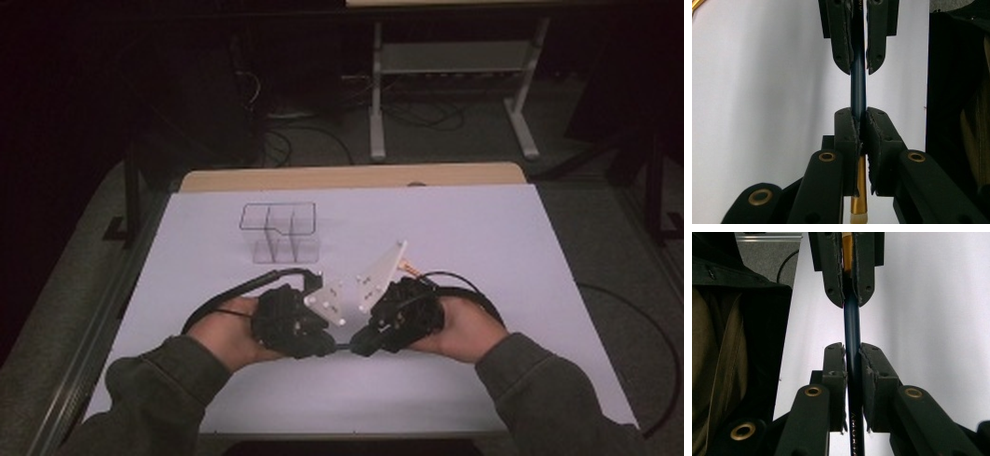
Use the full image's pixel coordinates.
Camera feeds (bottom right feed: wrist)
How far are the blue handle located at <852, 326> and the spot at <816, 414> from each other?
Roughly 1.8in.
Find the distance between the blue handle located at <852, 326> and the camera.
Roughly 3.6in.
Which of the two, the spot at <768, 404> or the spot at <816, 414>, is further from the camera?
The spot at <768, 404>.
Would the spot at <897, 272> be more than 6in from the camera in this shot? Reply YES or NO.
YES.
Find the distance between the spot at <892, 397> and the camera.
Roughly 2.9in.
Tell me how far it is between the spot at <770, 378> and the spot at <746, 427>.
Roughly 11.4in.
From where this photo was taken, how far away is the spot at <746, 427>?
Roughly 2.2in.
